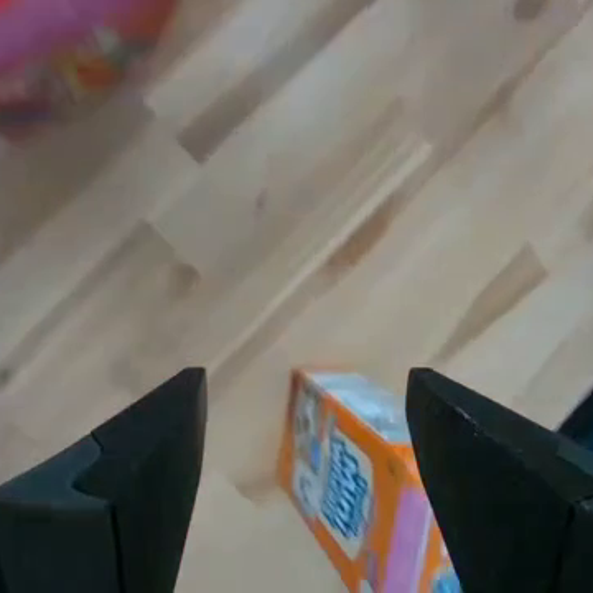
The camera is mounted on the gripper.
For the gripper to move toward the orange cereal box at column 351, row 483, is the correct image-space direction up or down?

Down.

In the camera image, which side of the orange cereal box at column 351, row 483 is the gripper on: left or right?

Left.

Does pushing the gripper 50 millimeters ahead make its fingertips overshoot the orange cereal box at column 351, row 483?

No.

